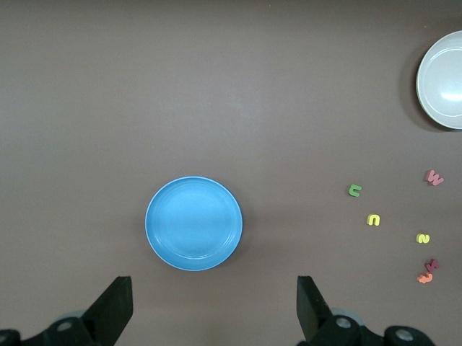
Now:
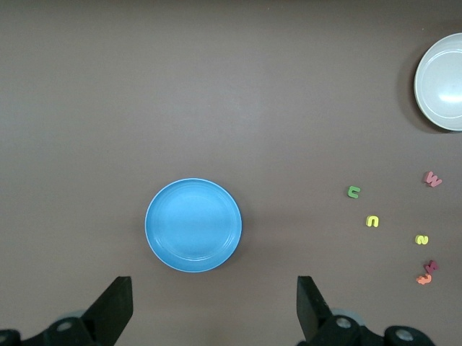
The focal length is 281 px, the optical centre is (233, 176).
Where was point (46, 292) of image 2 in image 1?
[46, 290]
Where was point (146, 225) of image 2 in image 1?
[146, 223]
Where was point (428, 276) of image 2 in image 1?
[429, 275]
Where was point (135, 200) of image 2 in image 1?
[135, 198]
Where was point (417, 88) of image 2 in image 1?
[419, 86]
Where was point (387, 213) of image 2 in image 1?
[388, 211]
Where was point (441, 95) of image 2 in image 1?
[443, 93]
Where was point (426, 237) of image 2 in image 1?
[427, 236]
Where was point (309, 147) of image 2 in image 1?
[310, 145]
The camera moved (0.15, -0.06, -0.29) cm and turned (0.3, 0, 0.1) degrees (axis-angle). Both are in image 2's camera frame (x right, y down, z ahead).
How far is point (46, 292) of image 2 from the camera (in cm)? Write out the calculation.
In image 1: (46, 290)
Lens distortion: small
Without the rotation = (46, 290) rotated by (-0.3, 0, -0.1) degrees = (46, 292)
Disparity in x = 46 - 46 = 0 px, too small to triangulate
Estimated depth ≈ 59.7 cm
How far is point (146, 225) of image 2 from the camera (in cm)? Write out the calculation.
In image 1: (146, 223)
Lens distortion: small
Without the rotation = (146, 223) rotated by (-0.3, 0, -0.1) degrees = (146, 225)
Disparity in x = 146 - 146 = 0 px, too small to triangulate
Estimated depth ≈ 56.4 cm
